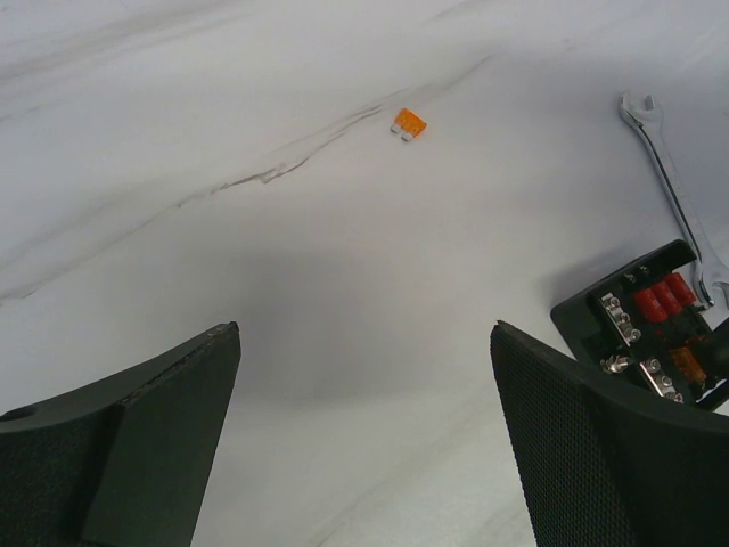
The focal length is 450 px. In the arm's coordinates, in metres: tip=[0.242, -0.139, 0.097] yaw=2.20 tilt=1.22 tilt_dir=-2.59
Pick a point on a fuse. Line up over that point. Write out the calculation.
Fuse: pixel (646, 301)
Spot straight below the gripper: (316, 364)
Offset right in the picture: about 0.177 m
Offset up in the picture: about 0.034 m
Picture right, in the arm's axes = (cos(yaw), sin(yaw)) = (cos(2.20), sin(2.20)) = (-0.589, 0.808)
Picture up, in the arm's axes = (-sin(yaw), cos(yaw)) = (-0.808, -0.589)
Move = offset right * picture right + offset up * picture up = 0.177 * (-0.589, 0.808) + 0.034 * (-0.808, -0.589) = (-0.132, 0.123) m
Target = tip + move = (0.242, -0.139) + (-0.132, 0.123) = (0.110, -0.016) m
Distance to move = sqrt((-0.132)^2 + 0.123^2) = 0.180 m
Already lined up (within 0.02 m)? 0.180 >= 0.02, so no
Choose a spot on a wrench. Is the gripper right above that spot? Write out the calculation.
Wrench: pixel (646, 120)
Spot straight below the gripper: (316, 364)
Offset right in the picture: about 0.239 m
Offset up in the picture: about 0.186 m
Picture right, in the arm's axes = (cos(yaw), sin(yaw)) = (cos(2.20), sin(2.20)) = (-0.589, 0.808)
Picture up, in the arm's axes = (-sin(yaw), cos(yaw)) = (-0.808, -0.589)
Move = offset right * picture right + offset up * picture up = 0.239 * (-0.589, 0.808) + 0.186 * (-0.808, -0.589) = (-0.291, 0.084) m
Target = tip + move = (0.242, -0.139) + (-0.291, 0.084) = (-0.049, -0.055) m
Distance to move = sqrt((-0.291)^2 + 0.084^2) = 0.303 m
Lined up (within 0.02 m)? 0.303 >= 0.02, so no
